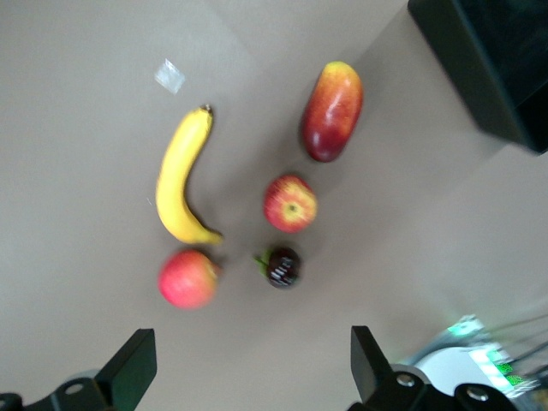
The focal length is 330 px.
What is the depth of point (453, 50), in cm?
37.9
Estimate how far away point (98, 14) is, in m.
0.37
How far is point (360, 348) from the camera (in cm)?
13.2
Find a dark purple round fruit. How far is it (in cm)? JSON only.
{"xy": [282, 267], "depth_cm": 46.8}
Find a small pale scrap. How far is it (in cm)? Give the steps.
Location: (169, 74)
Opposite edges: (162, 86), (176, 68)
Size in pixels = √((176 − 162)² + (86 − 68)²) = 23 px
Physical size ≈ 2.8 cm
Distance from the camera = focal length × physical size / size in pixels = 330 × 2.8 / 23 = 40.2 cm
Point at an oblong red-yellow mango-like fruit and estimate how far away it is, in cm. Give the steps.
Location: (331, 111)
Opposite edges: (312, 157), (352, 68)
Size in pixels = √((352 − 312)² + (157 − 68)²) = 98 px
Physical size ≈ 11.6 cm
Distance from the camera = focal length × physical size / size in pixels = 330 × 11.6 / 98 = 39.1 cm
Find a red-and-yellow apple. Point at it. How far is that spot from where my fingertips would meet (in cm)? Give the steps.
Where the fingertips would meet: at (255, 334), depth ≈ 16.4 cm
Red-and-yellow apple: at (289, 203), depth ≈ 41.8 cm
Forward = object depth − fingertip depth = 41.8 − 16.4 = 25.4 cm
Right of the fingertips ≈ 2.7 cm
Down from the fingertips ≈ -7.0 cm
Total distance = √(forward² + right² + down²) = √(25.4² + 2.7² + (-7.0)²) = 26.5 cm
